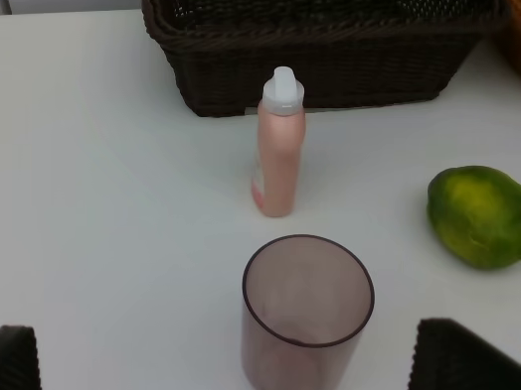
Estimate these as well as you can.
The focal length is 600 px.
Relative to the pink bottle near <280, 112>, how far left/right, up/down and forward/back is the dark basket near <372, 32>, using the camera's directions?

Right by 7.7 cm / up by 6.9 cm / forward by 5.8 cm

Which way must the fruit near <473, 200> move to reach the dark basket near <372, 32>, left or right?

Left

So in this frame, is the gripper off to the right or the left of the cup near <307, 290>?

Left

In the displayed image, does the fruit near <473, 200> lie down or up relative to the dark basket near <372, 32>?

Down

